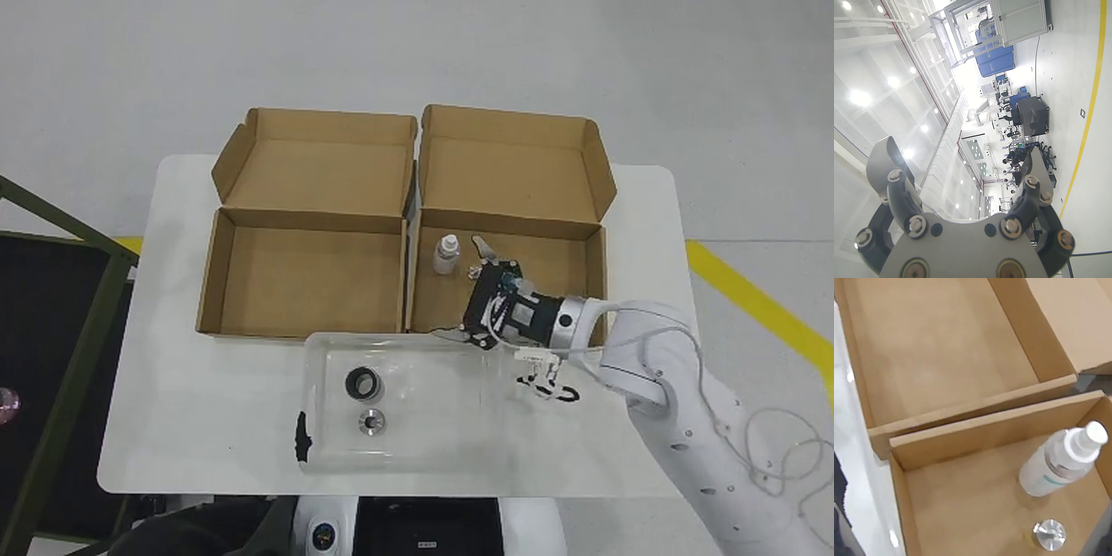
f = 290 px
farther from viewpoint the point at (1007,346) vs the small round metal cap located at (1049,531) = The point at (1007,346)
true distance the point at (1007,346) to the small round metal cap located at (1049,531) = 23.8 cm
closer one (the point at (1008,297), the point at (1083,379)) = The point at (1083,379)
